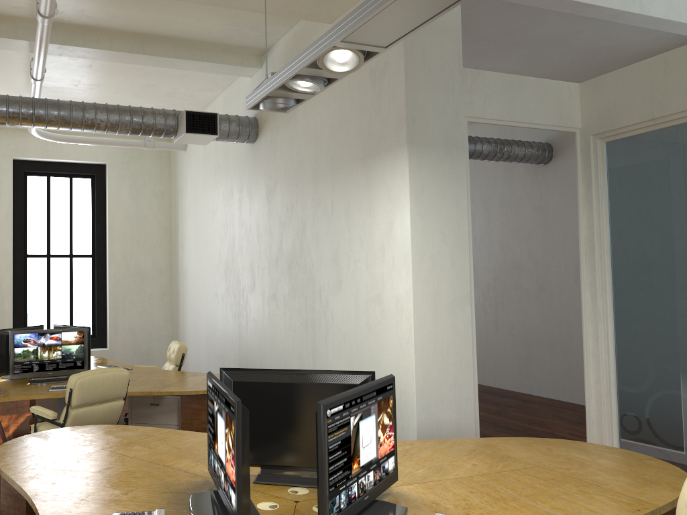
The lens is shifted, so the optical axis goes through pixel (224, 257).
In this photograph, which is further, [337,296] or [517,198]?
[517,198]

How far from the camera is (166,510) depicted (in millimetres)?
2633

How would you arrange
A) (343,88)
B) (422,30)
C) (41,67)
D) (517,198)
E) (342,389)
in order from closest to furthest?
(342,389) < (422,30) < (343,88) < (41,67) < (517,198)

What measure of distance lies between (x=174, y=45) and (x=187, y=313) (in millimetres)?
4662

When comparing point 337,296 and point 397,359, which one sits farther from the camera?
point 337,296

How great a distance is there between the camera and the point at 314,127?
19.1 ft

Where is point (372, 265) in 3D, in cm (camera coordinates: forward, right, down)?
(489, 121, 6)

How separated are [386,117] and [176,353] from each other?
4019 mm

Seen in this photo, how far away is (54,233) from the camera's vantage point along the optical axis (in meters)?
17.8

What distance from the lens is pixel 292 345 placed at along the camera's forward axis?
6264 mm

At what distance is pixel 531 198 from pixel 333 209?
518 centimetres

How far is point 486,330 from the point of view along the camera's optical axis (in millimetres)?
9930

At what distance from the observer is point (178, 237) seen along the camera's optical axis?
10.5m

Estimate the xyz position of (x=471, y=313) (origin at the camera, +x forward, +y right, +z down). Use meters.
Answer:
(4.60, 1.91, 0.43)

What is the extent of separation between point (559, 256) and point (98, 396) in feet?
22.9

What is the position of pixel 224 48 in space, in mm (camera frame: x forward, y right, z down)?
(6800, -3, -2388)

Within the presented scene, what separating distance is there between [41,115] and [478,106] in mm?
4254

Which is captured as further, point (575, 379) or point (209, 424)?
point (575, 379)

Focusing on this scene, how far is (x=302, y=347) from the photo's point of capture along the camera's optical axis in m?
6.05

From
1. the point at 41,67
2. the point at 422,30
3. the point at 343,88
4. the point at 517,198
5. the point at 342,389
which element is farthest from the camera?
the point at 517,198

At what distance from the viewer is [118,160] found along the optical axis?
1068 centimetres

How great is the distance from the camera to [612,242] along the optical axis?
4.89 meters

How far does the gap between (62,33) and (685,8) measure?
6.09 m
